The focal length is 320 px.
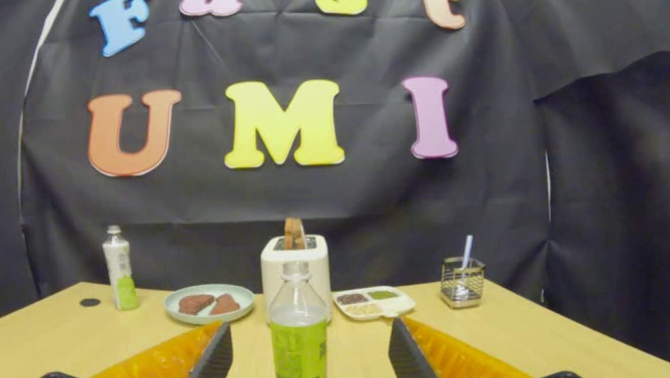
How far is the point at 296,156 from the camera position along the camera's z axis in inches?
35.25

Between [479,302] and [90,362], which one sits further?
[479,302]

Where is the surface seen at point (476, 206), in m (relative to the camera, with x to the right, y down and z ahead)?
(0.456, 0.060, 0.971)

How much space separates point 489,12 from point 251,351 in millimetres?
1447

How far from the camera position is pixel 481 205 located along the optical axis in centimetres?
97.4

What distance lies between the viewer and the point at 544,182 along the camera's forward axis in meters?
0.96

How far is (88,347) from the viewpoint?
0.35 metres

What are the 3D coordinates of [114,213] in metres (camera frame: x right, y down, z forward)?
(-0.622, 0.074, 0.757)

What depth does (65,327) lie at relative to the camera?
392mm

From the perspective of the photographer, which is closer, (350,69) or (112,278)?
(112,278)

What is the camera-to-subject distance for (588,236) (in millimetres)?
790

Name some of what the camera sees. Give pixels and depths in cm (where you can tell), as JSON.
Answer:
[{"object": "wire holder", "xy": [462, 281]}, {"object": "small white-and-green bottle", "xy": [119, 268], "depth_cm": 54.9}, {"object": "clear bottle", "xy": [298, 331]}, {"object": "wooden table", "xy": [549, 341], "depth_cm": 39.0}, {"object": "white toaster", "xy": [280, 255]}, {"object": "divided snack tray", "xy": [374, 302], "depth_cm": 63.4}]

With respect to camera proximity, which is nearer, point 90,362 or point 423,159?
point 90,362

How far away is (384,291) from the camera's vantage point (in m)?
0.70

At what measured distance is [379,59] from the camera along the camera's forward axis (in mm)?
944

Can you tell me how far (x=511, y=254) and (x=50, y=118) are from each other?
1.59 m

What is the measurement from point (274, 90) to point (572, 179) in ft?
3.33

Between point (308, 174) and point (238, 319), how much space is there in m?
0.48
